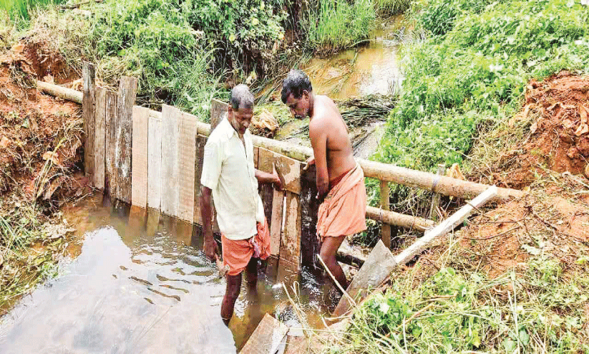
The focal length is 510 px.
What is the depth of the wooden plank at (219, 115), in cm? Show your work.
Edge pixels: (215, 98), (212, 131)
Real span ≈ 29.9 cm
Apparent span = √((215 − 212)² + (131 − 98)²) = 33 px
Depth = focal length × real span / apparent span = 510 × 29.9 / 33 = 462.1 cm
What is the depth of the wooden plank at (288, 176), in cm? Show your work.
Edge pixels: (287, 156), (287, 191)
Real span ≈ 30.0 cm
Apparent span = 191 − 156 = 35 px
Depth = focal length × real span / apparent span = 510 × 30.0 / 35 = 437.1 cm
